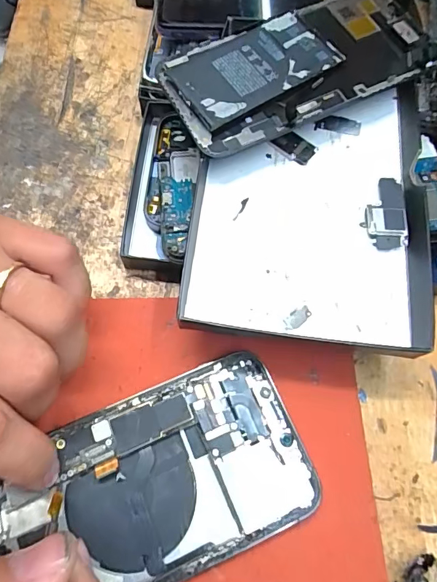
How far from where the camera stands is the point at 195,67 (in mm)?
210

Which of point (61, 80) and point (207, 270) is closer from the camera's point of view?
point (207, 270)

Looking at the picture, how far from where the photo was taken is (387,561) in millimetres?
188

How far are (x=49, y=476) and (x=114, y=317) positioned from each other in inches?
2.88

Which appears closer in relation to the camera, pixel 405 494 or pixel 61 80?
pixel 405 494

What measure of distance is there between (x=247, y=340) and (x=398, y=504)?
0.311 feet

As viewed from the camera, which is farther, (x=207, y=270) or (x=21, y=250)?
(x=207, y=270)

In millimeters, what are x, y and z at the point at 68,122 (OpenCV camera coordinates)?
(-93, -104, 254)

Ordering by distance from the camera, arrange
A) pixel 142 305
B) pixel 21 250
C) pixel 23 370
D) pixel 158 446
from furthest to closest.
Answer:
pixel 142 305, pixel 158 446, pixel 21 250, pixel 23 370

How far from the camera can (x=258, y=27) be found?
0.703 ft

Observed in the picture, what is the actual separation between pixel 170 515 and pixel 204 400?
0.047 m

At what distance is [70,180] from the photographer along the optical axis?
0.242m

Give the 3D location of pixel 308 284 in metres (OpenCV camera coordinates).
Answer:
(0.041, -0.004, 0.197)

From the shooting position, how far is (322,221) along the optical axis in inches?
8.21

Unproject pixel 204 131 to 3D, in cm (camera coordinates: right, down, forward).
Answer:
(-0.7, -7.7, 20.1)

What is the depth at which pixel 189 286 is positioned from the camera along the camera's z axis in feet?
0.643

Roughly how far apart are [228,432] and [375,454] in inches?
2.68

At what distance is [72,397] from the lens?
199mm

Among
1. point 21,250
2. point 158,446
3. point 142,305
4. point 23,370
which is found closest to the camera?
point 23,370

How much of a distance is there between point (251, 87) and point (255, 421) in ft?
0.519

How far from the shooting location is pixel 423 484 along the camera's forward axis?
19.8 cm

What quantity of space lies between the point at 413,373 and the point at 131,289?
146mm

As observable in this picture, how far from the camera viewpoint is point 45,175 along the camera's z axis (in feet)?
0.795
